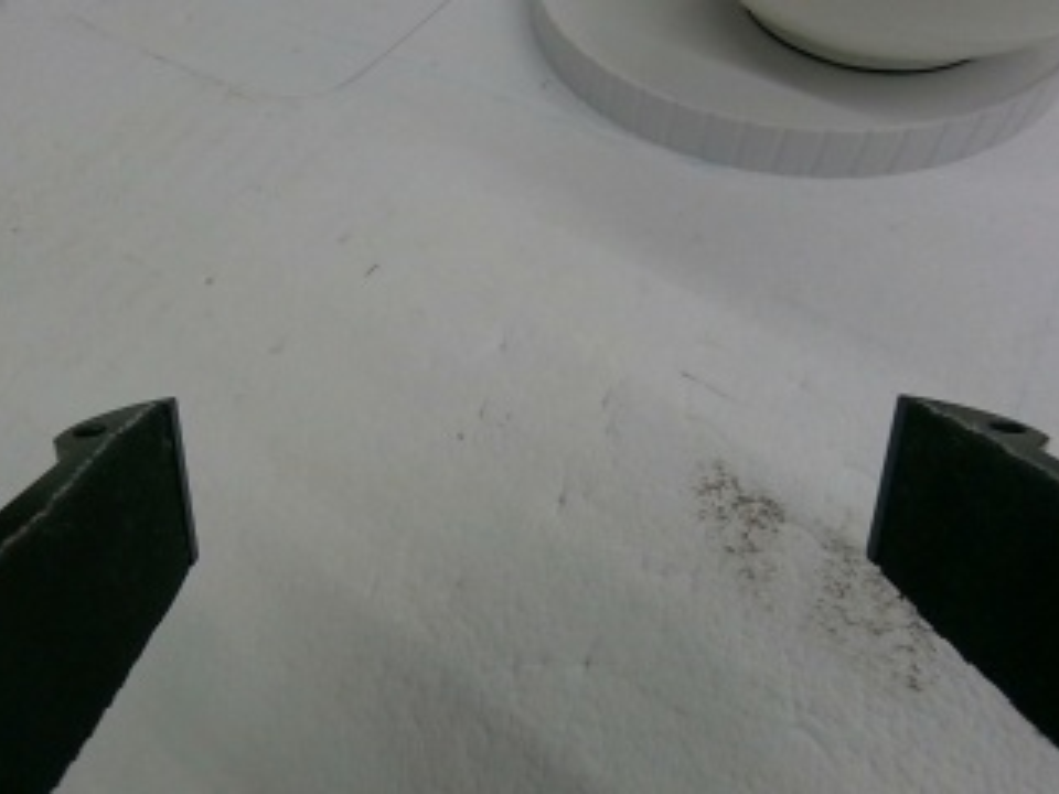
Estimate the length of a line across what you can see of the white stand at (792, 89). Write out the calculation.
Physical size ≈ 13.3 cm
Opposite edges: (562, 73), (1047, 108)
Size in the image = √((1047 − 562)² + (108 − 73)²) = 486 px
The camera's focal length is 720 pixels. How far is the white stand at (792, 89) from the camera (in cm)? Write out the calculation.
Distance from the camera = focal length × physical size / size in the image = 720 × 13.3 / 486 = 19.7 cm
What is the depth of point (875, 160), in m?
0.191
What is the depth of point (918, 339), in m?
0.167
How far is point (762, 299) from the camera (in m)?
0.177
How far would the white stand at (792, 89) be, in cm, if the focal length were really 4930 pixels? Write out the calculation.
Distance from the camera = focal length × physical size / size in the image = 4930 × 13.3 / 486 = 134.9 cm
